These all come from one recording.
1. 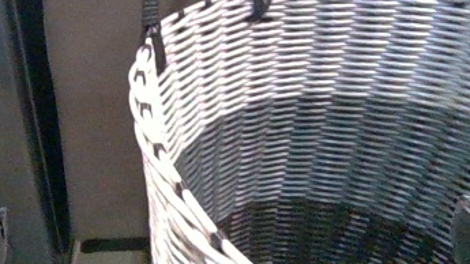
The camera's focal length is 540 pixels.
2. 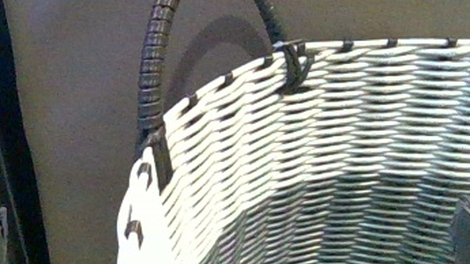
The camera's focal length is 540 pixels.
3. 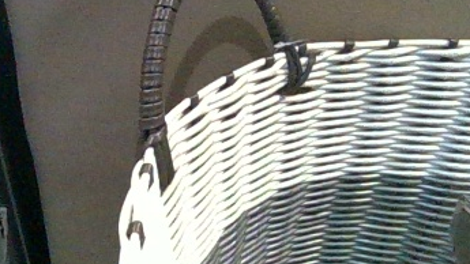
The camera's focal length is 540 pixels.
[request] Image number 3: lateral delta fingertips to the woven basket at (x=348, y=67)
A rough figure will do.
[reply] My estimate is 12 cm to the right.
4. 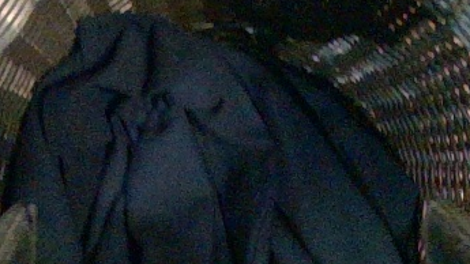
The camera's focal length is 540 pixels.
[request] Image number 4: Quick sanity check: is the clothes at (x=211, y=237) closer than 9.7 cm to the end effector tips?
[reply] No.
